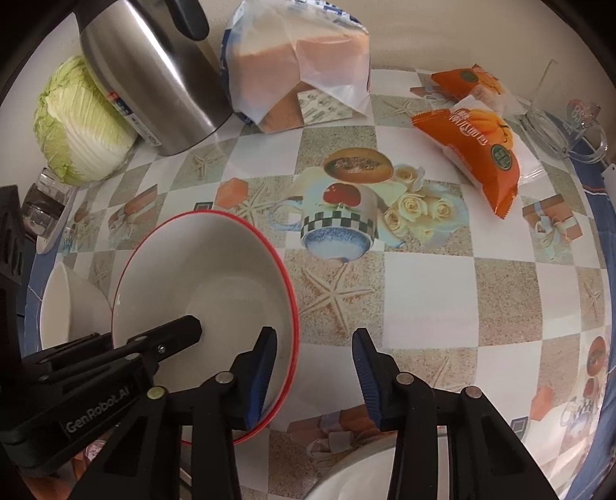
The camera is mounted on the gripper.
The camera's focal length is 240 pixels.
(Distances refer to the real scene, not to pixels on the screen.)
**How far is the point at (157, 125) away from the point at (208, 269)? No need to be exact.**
18 centimetres.

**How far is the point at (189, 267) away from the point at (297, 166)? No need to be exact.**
11 centimetres.

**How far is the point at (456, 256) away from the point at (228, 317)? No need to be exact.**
16 centimetres.

